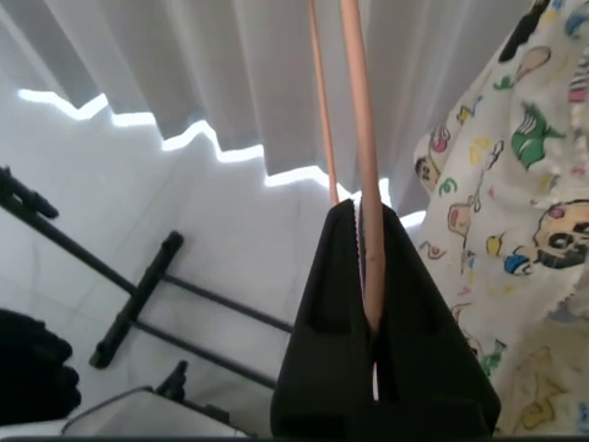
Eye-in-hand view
Q1. Could you estimate how far the spot at x=189, y=217 is from the camera?
A1. 4.0 ft.

Q2. If I'm looking through this camera, how far away is the spot at x=239, y=109?
A2. 3.9 ft.

Q3. Tell me the distance between the spot at x=145, y=248 and the spot at x=189, y=217.
A3. 0.5 ft.

Q4. Judging from the image, how far is the spot at x=169, y=95 from the spot at x=19, y=65?
A4. 1.9 ft.

